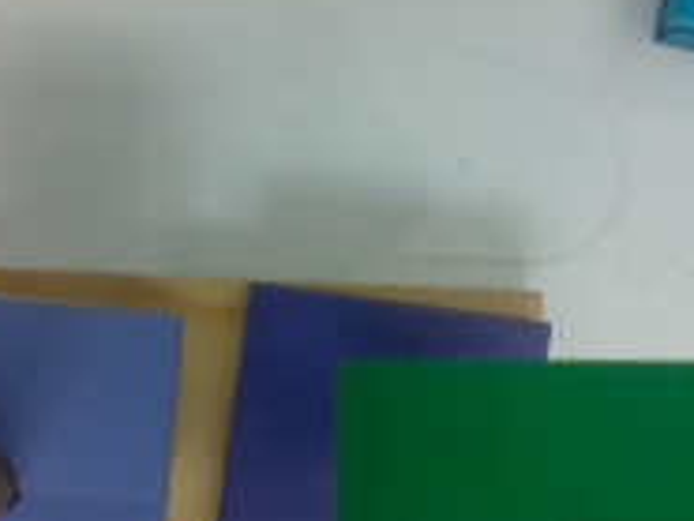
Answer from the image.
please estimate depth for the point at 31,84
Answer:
12.6 inches, roughly.
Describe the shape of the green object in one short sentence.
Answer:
The visible part of the green object is rectangular with straight edges.
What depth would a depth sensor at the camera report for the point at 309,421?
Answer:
Its depth is about 11.5 inches.
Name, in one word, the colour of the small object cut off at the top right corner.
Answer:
Blue
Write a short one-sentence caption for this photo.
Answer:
Flat blue and green pieces and a tan, wood-like board lie on a pale surface.
